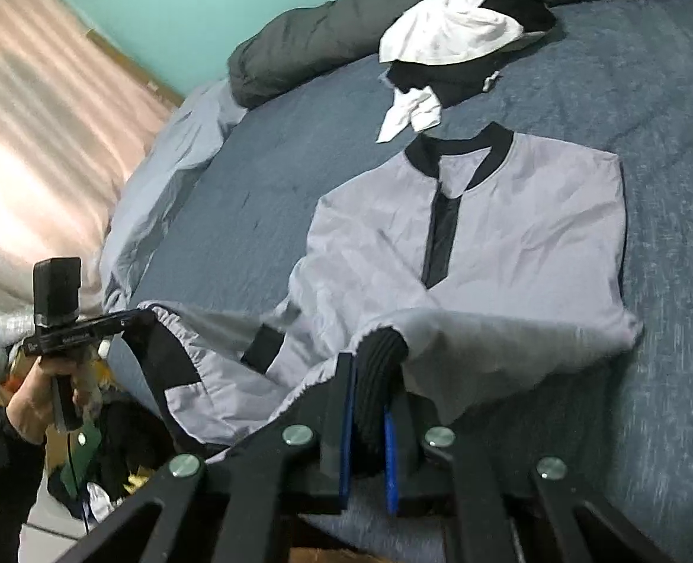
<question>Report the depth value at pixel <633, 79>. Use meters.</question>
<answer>0.390 meters</answer>
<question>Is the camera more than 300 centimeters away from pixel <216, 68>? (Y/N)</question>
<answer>N</answer>
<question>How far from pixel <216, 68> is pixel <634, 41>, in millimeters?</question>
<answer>1802 millimeters</answer>
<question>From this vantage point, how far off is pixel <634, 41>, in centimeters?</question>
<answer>41.3 centimeters</answer>
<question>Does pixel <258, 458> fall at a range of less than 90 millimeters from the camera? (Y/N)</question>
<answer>Y</answer>
